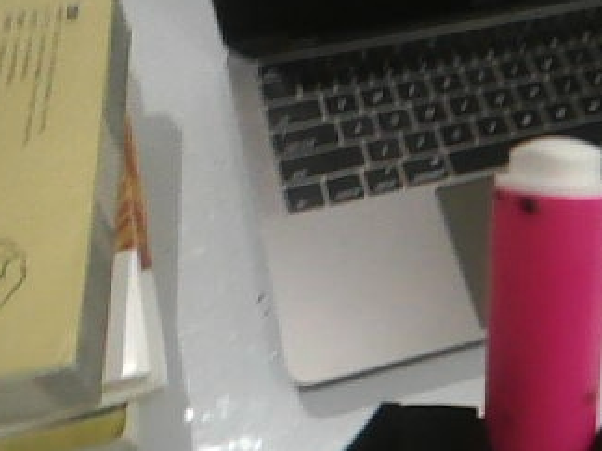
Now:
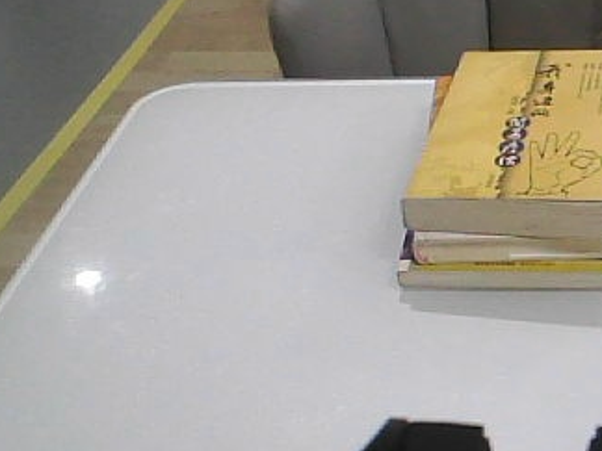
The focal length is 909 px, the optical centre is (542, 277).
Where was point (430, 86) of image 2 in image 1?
out of view
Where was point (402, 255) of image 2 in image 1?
out of view
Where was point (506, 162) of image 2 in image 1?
out of view
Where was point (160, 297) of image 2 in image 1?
out of view
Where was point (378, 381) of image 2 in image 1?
out of view
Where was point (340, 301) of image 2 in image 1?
out of view
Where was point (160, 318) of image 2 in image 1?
out of view
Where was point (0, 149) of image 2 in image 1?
out of view
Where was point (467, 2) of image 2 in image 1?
out of view
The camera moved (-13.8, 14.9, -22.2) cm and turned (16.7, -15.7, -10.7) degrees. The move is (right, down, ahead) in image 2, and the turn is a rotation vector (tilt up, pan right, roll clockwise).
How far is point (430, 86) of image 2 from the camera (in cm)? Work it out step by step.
Match in image 1: out of view, so can't triangulate
Estimated depth ≈ 82.2 cm
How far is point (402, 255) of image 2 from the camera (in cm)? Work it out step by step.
Match in image 1: out of view, so can't triangulate
Estimated depth ≈ 60.1 cm
